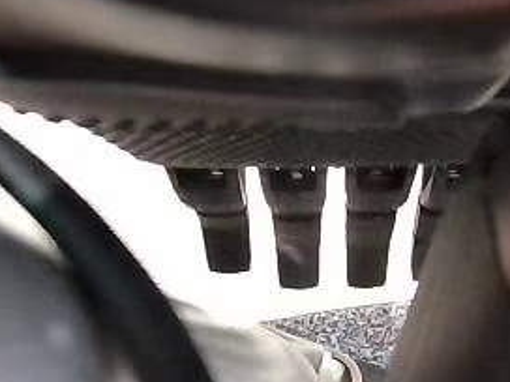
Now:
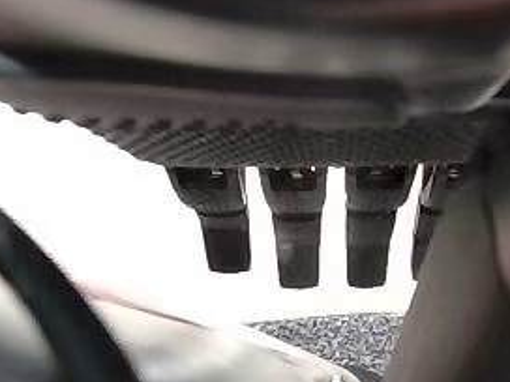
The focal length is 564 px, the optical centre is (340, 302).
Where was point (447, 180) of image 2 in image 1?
on the gripper
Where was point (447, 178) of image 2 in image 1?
on the gripper
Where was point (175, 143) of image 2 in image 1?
on the gripper
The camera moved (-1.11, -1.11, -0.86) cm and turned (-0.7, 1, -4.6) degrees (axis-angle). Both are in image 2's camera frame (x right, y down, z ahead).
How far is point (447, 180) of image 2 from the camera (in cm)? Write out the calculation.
Same point in image 1: it moves with the camera, so can't triangulate
Depth: about 12.5 cm
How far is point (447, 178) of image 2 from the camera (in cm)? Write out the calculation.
Same point in image 1: it moves with the camera, so can't triangulate
Depth: about 12.4 cm
